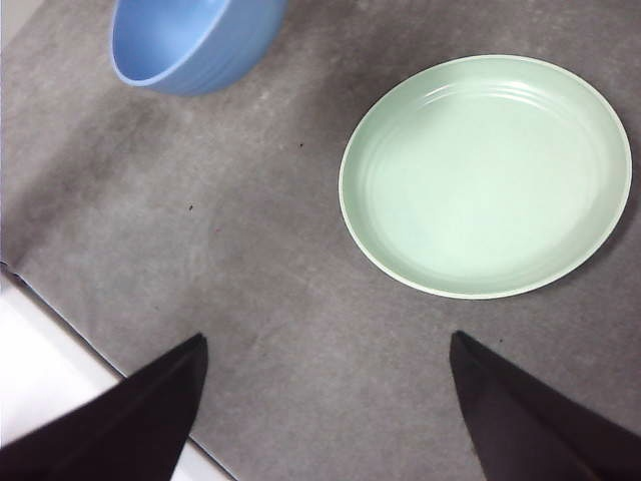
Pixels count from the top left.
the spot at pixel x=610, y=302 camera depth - 288 millimeters
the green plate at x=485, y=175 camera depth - 345 millimeters
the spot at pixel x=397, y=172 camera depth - 369 millimeters
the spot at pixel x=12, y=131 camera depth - 578 millimeters
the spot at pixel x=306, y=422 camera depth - 321 millimeters
